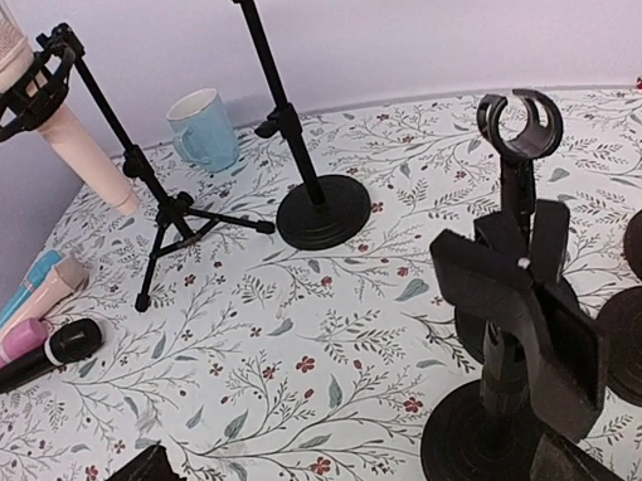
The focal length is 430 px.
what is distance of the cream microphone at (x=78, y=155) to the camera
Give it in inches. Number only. 13.1
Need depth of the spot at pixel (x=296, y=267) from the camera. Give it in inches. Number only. 18.1
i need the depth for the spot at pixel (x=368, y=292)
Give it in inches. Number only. 16.1
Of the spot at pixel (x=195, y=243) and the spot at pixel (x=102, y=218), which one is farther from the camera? spot at pixel (x=102, y=218)
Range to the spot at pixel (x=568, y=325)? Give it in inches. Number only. 4.2
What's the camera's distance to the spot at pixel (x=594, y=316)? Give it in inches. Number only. 12.4
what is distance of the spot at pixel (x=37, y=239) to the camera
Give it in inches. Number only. 29.1
